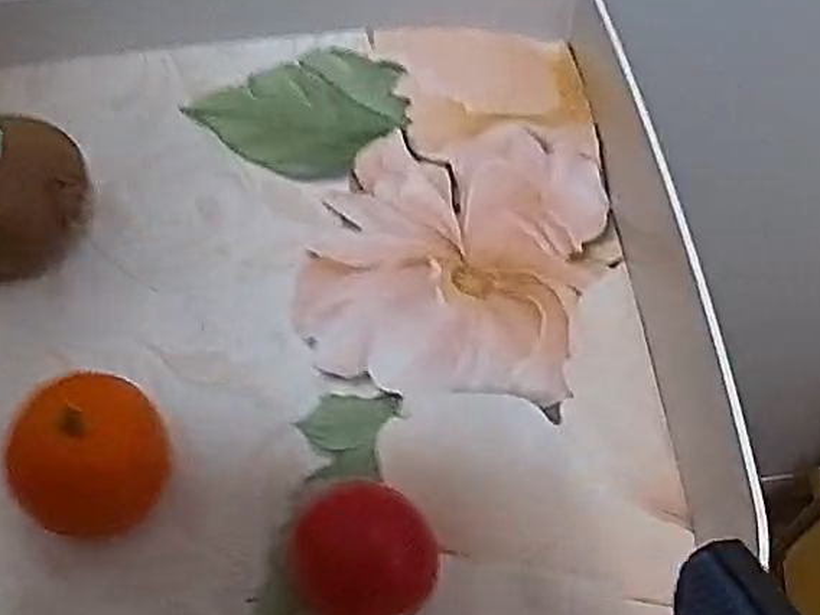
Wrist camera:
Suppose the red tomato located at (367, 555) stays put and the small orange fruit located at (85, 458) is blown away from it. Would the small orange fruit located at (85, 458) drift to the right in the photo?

no

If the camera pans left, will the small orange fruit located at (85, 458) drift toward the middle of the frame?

yes

